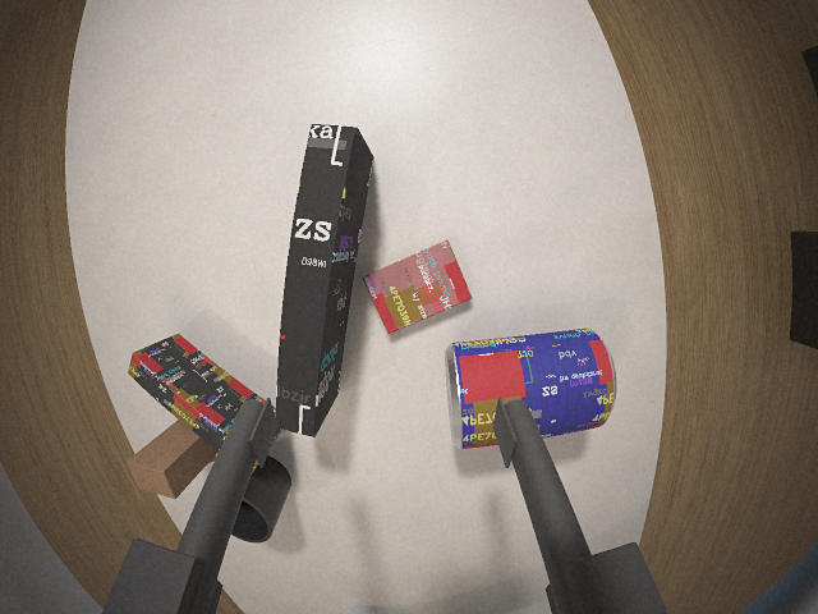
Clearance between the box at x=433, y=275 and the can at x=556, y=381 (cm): 2.4
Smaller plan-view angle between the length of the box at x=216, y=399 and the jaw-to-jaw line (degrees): 33
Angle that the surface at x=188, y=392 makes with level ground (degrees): 89
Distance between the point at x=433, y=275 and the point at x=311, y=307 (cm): 9.4
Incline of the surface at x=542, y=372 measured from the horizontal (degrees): 37
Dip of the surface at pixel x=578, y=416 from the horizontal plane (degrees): 15
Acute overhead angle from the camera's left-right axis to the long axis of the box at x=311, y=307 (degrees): 80
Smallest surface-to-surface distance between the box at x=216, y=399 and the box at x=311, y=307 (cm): 3.6
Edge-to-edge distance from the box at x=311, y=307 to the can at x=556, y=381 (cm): 7.4
